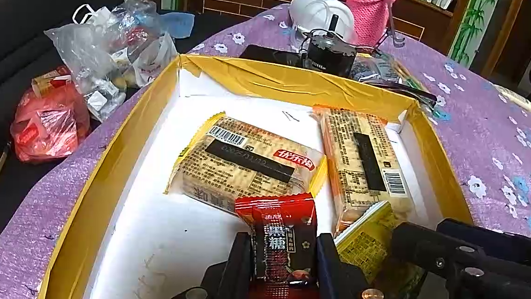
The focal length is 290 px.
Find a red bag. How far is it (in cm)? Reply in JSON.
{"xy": [48, 125], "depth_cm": 51.9}
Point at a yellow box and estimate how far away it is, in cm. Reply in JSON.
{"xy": [101, 181], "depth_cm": 13.8}
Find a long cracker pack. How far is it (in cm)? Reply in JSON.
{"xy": [368, 162], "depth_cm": 20.7}
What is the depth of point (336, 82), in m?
0.249
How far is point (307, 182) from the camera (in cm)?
18.7
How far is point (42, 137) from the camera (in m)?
0.513
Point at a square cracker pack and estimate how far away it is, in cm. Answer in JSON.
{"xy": [247, 162], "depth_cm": 18.5}
